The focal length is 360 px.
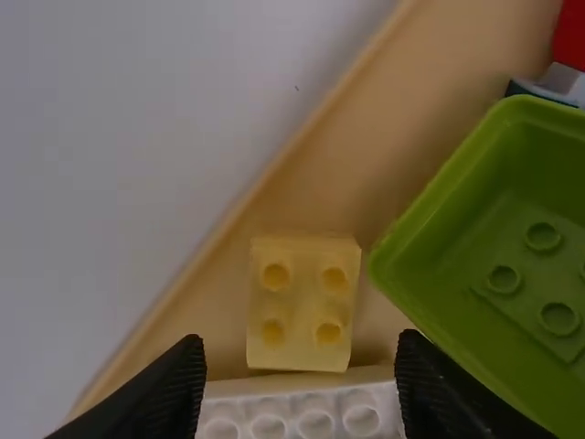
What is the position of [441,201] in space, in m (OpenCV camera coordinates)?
(0.041, -0.006, 0.104)

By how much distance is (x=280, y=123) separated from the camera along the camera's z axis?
118mm

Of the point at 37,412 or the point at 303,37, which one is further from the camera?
the point at 37,412

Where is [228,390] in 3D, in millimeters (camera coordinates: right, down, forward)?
(-24, 57, 121)

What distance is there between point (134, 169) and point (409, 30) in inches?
4.00

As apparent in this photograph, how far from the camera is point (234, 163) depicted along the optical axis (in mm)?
121

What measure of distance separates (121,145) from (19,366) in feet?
0.311

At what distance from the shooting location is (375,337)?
0.433 feet

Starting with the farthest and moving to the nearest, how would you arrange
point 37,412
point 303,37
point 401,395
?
point 37,412 > point 303,37 > point 401,395

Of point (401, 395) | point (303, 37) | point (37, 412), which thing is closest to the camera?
point (401, 395)

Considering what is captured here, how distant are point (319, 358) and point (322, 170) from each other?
0.062 meters

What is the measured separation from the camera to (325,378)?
123 millimetres

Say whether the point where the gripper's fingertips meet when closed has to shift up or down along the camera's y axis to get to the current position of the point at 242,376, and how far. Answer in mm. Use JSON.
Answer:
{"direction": "down", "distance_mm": 23}

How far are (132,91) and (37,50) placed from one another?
0.032m

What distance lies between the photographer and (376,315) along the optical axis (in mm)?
131

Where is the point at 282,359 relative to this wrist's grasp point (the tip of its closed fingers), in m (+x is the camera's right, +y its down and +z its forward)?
(-0.006, 0.009, 0.019)

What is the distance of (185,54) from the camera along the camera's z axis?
11.5 cm

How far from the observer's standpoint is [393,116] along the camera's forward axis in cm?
11.8

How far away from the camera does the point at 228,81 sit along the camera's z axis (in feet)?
0.380

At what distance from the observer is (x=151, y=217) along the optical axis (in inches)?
4.90

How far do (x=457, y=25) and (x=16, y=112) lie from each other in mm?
147

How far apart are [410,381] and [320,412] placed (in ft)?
0.157

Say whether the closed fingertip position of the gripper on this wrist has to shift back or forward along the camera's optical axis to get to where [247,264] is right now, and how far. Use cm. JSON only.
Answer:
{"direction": "forward", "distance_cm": 3.2}

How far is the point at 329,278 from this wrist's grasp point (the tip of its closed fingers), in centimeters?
2.4

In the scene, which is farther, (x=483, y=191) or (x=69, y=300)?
(x=69, y=300)

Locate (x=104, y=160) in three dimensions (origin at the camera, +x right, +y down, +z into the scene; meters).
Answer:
(-0.067, -0.021, 0.121)
